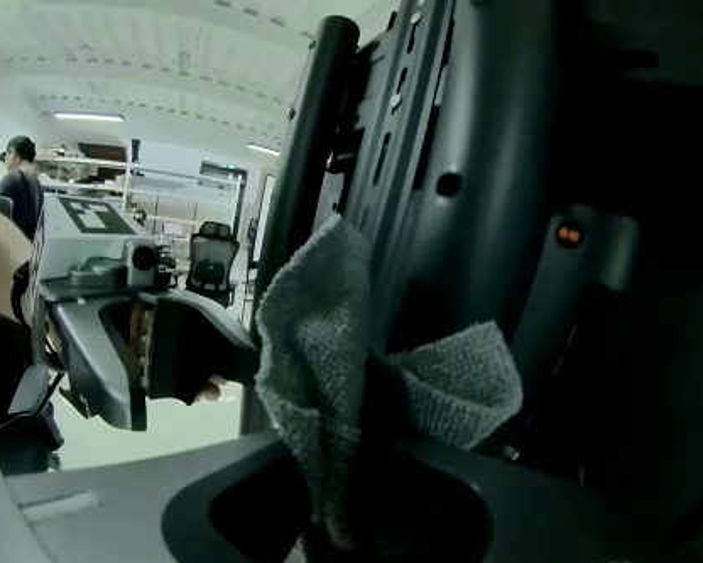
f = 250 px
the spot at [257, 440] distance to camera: 0.078 meters
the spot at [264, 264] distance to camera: 0.256 meters
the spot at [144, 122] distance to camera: 3.362 meters
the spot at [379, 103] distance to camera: 0.191 meters
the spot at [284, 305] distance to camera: 0.093 meters
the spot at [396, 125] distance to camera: 0.170 meters
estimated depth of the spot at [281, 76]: 2.396 meters
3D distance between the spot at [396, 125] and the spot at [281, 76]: 3.228 meters
